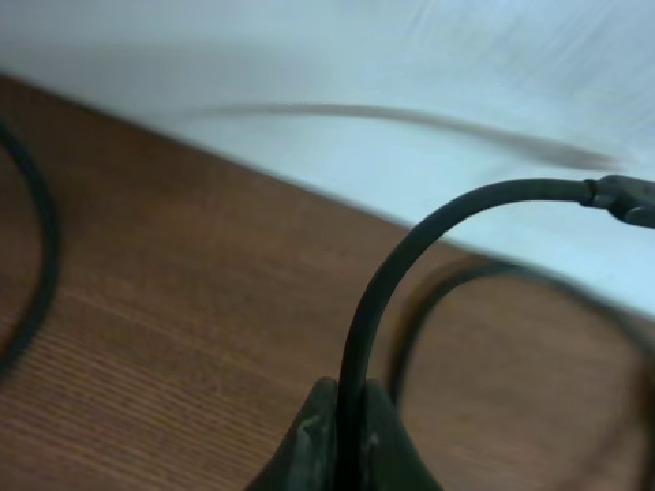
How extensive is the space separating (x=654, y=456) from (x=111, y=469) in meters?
0.257

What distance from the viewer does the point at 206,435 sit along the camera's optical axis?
0.195m

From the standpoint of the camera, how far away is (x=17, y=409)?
190 millimetres

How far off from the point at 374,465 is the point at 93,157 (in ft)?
0.726

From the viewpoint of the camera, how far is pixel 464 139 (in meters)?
0.163

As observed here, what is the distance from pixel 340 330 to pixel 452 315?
0.059m

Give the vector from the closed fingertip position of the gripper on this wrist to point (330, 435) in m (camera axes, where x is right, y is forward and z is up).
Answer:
(-0.005, -0.026, 0.004)

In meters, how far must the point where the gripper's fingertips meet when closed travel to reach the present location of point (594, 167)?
0.123

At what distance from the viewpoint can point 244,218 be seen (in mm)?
228

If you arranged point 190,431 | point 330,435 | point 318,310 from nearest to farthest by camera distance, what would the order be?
point 330,435
point 190,431
point 318,310

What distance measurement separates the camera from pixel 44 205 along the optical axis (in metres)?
0.218

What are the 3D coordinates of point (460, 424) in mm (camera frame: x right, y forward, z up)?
(64, 207, -86)

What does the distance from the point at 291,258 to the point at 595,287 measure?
0.528 feet

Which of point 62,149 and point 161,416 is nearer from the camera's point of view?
point 161,416

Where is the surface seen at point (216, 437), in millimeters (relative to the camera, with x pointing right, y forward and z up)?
(-48, 195, -83)

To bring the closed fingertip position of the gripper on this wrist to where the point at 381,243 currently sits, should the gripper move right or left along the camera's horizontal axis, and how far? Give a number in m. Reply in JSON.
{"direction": "right", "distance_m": 0.023}

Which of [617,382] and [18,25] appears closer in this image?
[18,25]

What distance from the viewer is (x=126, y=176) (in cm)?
22.7

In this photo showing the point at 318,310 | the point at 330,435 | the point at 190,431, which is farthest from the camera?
the point at 318,310

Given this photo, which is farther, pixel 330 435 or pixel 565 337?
pixel 565 337

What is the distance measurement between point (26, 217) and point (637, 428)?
31.9 cm

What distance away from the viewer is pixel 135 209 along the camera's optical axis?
0.731 feet

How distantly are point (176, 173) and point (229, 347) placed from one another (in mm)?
92

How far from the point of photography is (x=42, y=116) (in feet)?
0.762

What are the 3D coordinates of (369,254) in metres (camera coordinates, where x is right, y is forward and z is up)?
(0.022, 0.229, -0.005)

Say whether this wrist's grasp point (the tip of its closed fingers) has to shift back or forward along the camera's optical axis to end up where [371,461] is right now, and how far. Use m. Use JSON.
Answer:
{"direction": "back", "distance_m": 0.033}

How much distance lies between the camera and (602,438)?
212 millimetres
